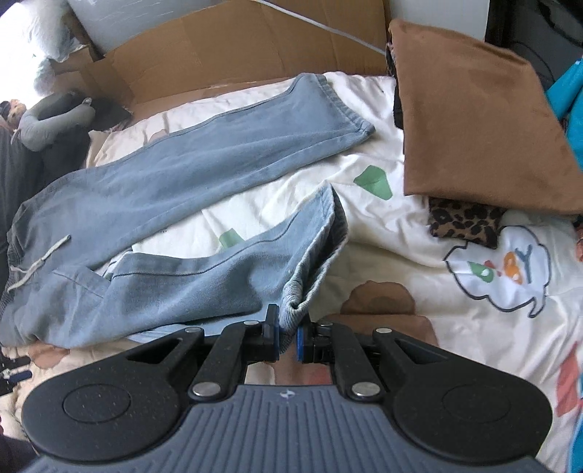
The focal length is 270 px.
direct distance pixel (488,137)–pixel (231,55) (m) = 0.539
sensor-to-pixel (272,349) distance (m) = 0.090
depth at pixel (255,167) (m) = 0.389
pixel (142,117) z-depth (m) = 0.617
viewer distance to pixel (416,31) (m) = 0.290
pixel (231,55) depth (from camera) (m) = 0.495
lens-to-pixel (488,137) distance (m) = 0.235
